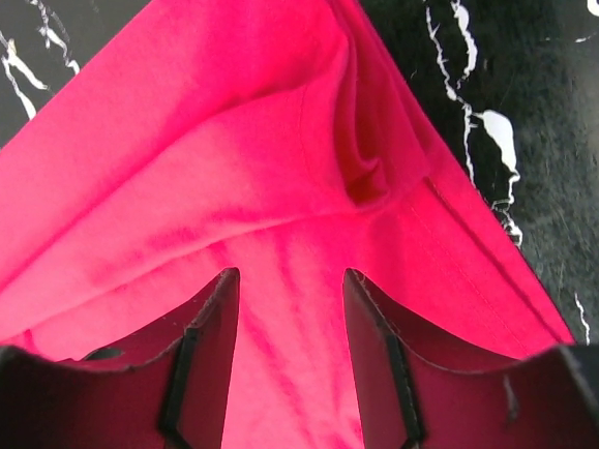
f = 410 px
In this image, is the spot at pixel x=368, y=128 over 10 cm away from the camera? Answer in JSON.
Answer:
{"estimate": true}
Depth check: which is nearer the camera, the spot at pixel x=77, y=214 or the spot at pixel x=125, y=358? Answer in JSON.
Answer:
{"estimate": "spot at pixel x=125, y=358"}
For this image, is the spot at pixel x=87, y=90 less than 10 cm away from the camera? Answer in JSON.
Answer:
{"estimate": false}
